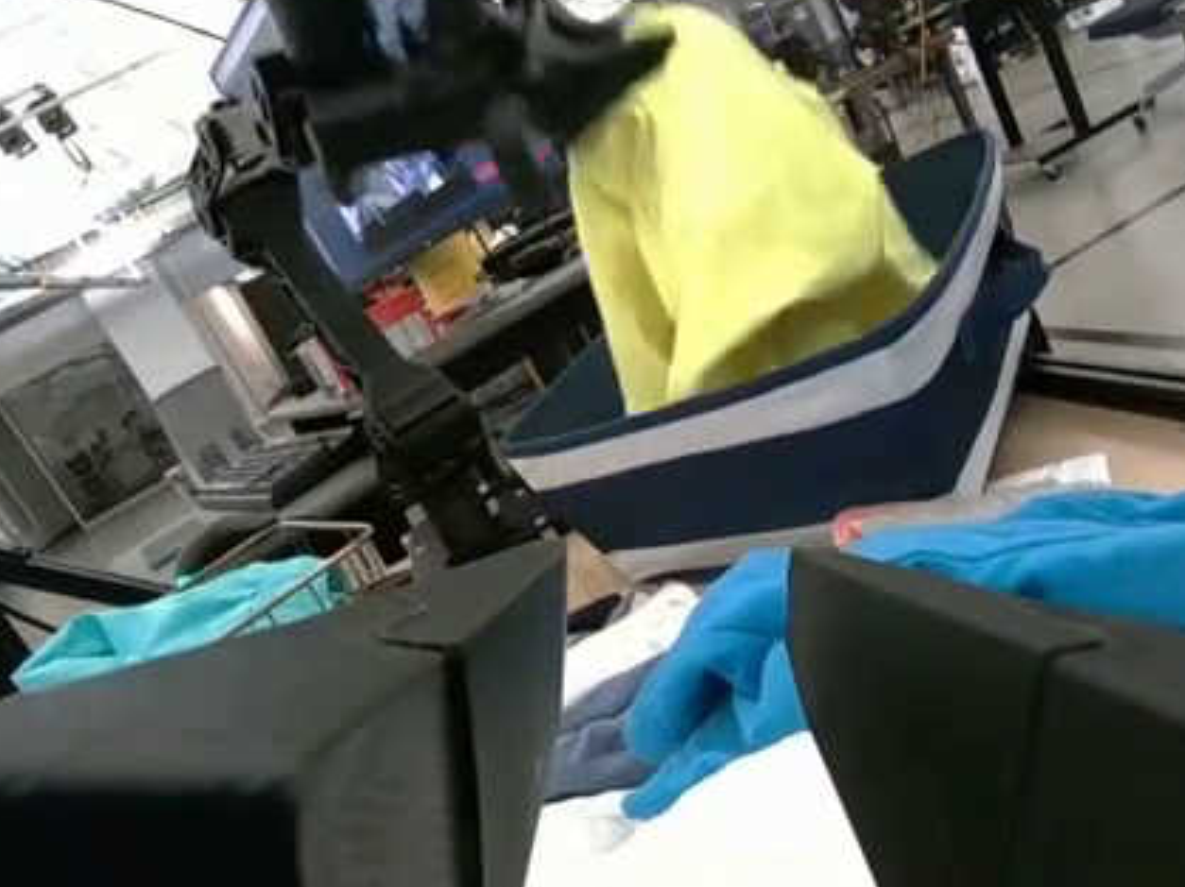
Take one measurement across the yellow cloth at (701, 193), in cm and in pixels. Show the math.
Physical span: about 15.7 cm
Endpoints: (580, 230), (852, 149)
Apparent span = sqrt((852 - 580)^2 + (230 - 149)^2) = 284 px
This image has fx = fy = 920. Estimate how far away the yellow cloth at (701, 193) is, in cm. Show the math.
Distance from the camera = focal length * physical span / apparent span = 920 * 15.7 / 284 = 50.9 cm
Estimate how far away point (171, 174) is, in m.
4.43
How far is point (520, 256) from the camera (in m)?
1.53
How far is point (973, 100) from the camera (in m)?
4.58
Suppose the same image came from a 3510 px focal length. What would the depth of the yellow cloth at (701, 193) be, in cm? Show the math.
Distance from the camera = focal length * physical span / apparent span = 3510 * 15.7 / 284 = 194.0 cm
